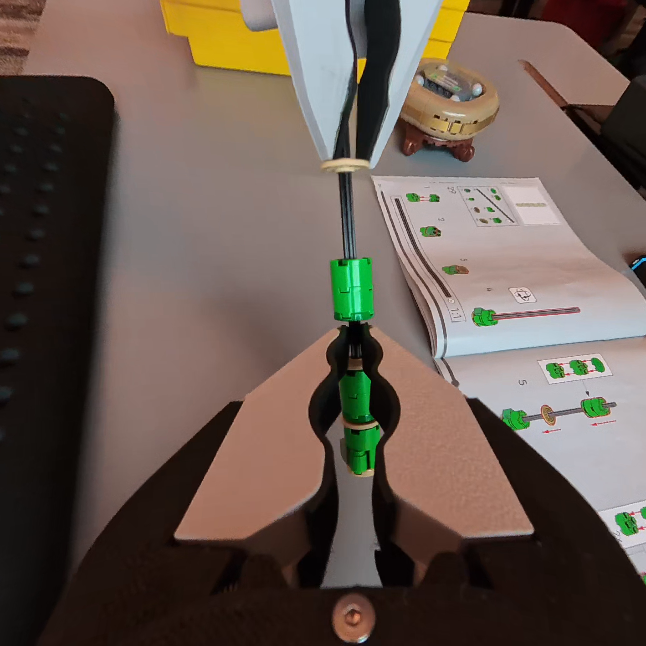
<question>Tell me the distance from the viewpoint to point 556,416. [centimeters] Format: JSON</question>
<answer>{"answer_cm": 21.2}</answer>
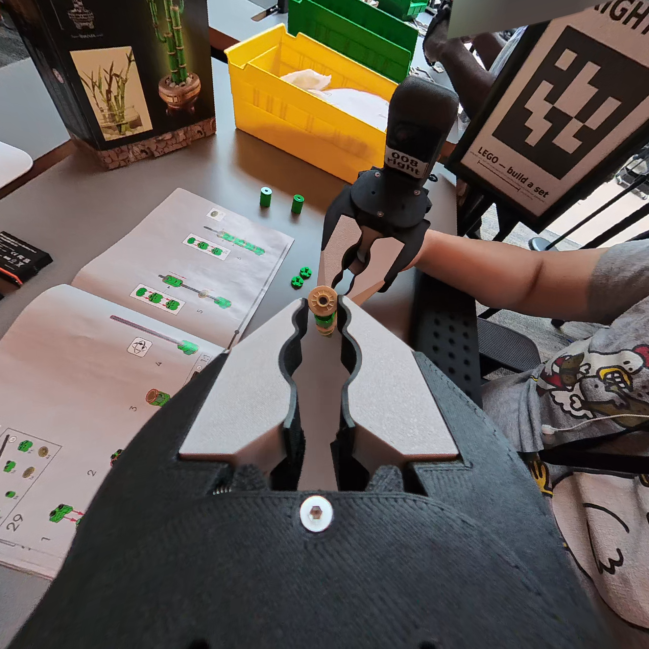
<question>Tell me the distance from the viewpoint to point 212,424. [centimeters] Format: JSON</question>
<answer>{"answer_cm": 7.1}</answer>
